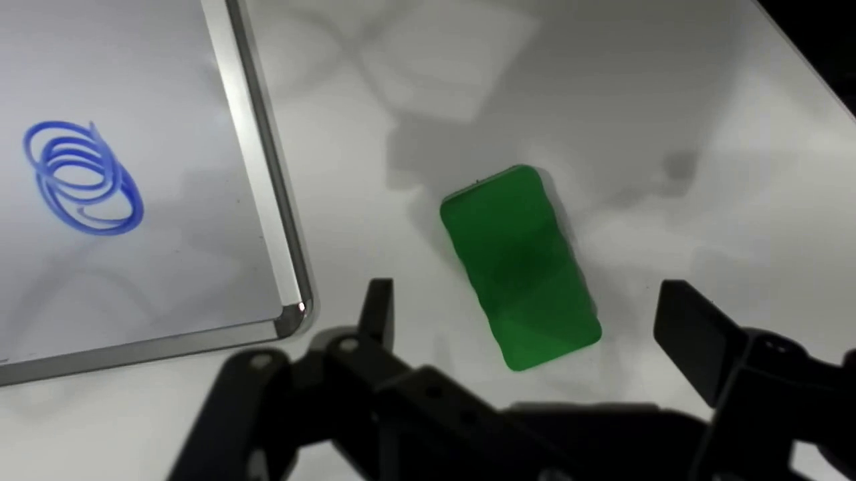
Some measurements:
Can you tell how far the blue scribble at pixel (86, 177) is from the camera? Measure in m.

approx. 0.273m

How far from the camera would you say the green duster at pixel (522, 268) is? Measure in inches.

approx. 10.2in

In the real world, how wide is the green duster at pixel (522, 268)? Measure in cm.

approx. 5.6cm

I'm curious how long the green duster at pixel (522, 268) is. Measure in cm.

approx. 10.6cm

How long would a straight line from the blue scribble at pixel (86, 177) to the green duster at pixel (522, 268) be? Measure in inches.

approx. 9.7in

